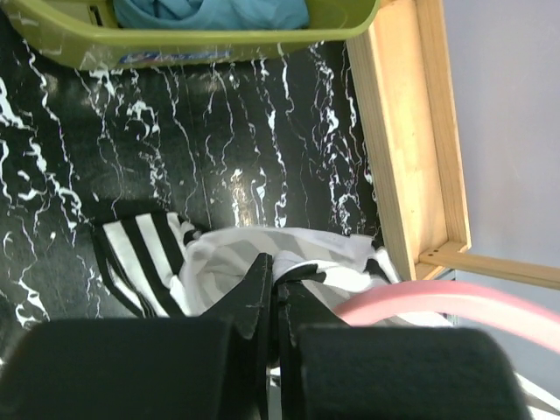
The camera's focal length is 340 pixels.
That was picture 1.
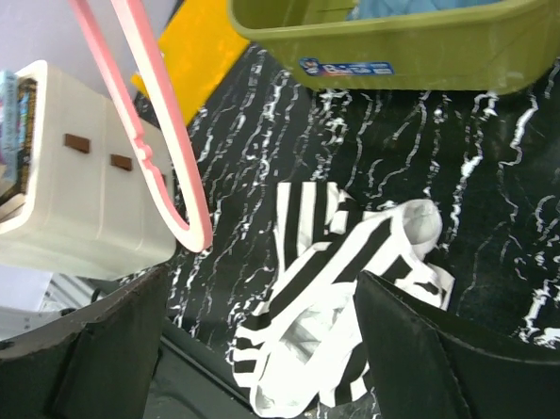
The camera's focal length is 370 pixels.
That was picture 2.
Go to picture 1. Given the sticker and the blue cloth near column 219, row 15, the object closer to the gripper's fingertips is the sticker.
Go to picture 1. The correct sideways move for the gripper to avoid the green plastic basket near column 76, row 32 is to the right.
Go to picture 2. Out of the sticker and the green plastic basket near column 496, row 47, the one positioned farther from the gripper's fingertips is the sticker.
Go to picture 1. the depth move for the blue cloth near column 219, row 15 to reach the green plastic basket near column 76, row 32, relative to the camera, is closer
